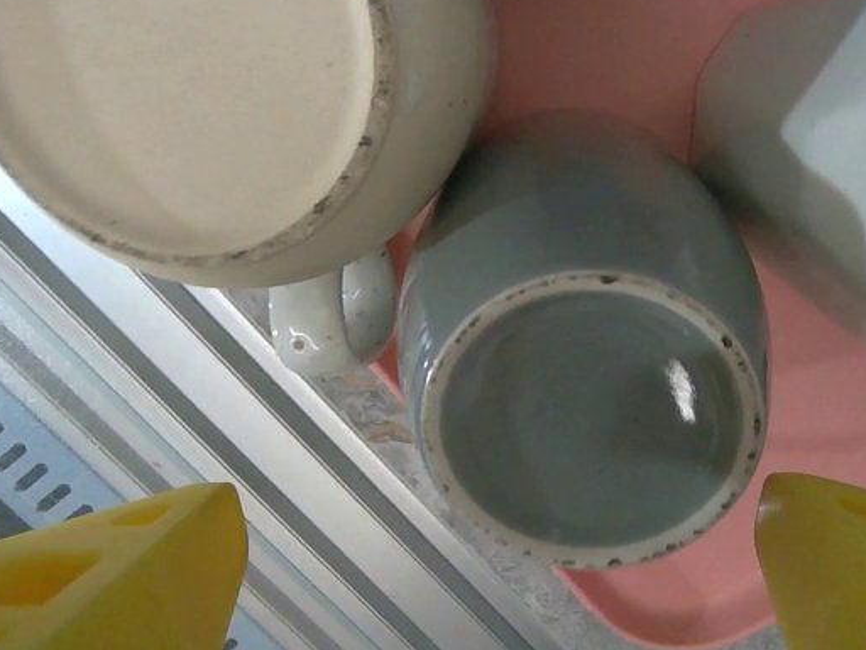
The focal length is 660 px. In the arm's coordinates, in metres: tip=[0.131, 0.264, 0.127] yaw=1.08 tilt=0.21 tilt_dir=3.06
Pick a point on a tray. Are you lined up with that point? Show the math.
Tray: at (614, 31)
Spot straight below the gripper: (506, 468)
Error right in the image ≈ 0.024 m
Error up in the image ≈ 0.073 m
Image right, in the arm's axes = (cos(yaw), sin(yaw)) = (cos(1.08), sin(1.08)) = (0.471, 0.882)
Image up, in the arm's axes = (-sin(yaw), cos(yaw)) = (-0.882, 0.471)
Move = error right × image right + error up × image up = 0.024 × (0.471, 0.882) + 0.073 × (-0.882, 0.471) = (-0.053, 0.056) m
Goal = tip + move = (0.131, 0.264) + (-0.053, 0.056) = (0.078, 0.320) m
Length of the move = √((-0.053)² + 0.056²) = 0.077 m
Lined up (within 0.02 m)? 0.077 ≥ 0.02, so no
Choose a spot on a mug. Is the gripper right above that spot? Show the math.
Mug: at (584, 319)
Spot straight below the gripper: (506, 468)
Error right in the image ≈ 0.011 m
Error up in the image ≈ 0.025 m
Image right, in the arm's axes = (cos(yaw), sin(yaw)) = (cos(1.08), sin(1.08)) = (0.471, 0.882)
Image up, in the arm's axes = (-sin(yaw), cos(yaw)) = (-0.882, 0.471)
Move = error right × image right + error up × image up = 0.011 × (0.471, 0.882) + 0.025 × (-0.882, 0.471) = (-0.017, 0.021) m
Goal = tip + move = (0.131, 0.264) + (-0.017, 0.021) = (0.114, 0.285) m
Length of the move = √((-0.017)² + 0.021²) = 0.027 m
Lined up (within 0.02 m)? 0.027 ≥ 0.02, so no
